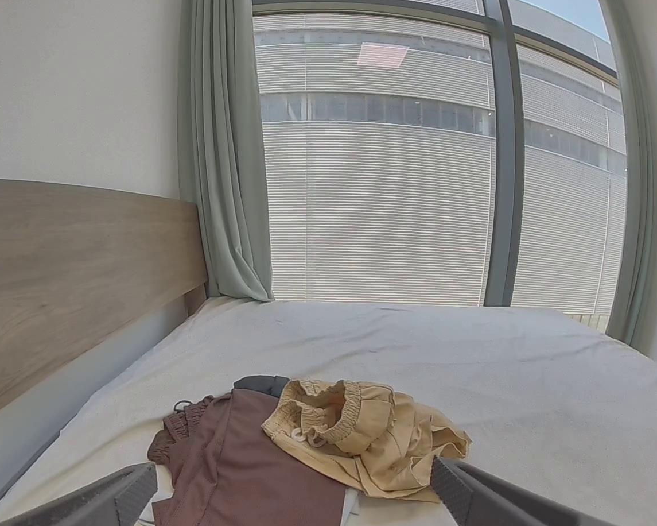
Question: Let me know the depth of the spot at (253, 328). No need to be exact.
Answer: approx. 1.00 meters

Question: Range to the spot at (325, 263)? No need to be exact.
Answer: approx. 1.57 meters

Question: Which one is more in the foreground, the spot at (399, 461) or the spot at (63, 256)?
Answer: the spot at (399, 461)

Question: i need the depth for the spot at (213, 133)
No need to be exact.
Answer: approx. 1.27 meters

Question: Which object, the spot at (429, 247) or the spot at (298, 449), has more distance to the camera?
Answer: the spot at (429, 247)

